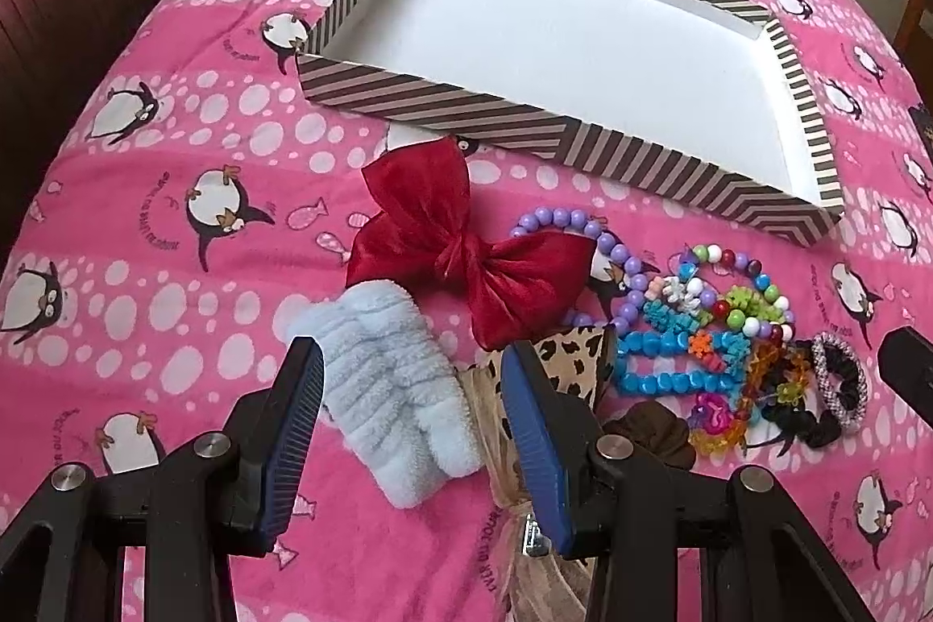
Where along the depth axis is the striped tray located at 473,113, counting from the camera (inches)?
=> 9.6 inches
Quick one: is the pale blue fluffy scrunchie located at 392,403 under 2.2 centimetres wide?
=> No
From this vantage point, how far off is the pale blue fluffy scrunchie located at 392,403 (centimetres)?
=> 16.2 centimetres
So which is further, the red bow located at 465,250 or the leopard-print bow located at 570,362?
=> The red bow
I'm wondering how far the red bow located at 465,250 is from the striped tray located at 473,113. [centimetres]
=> 7.7 centimetres
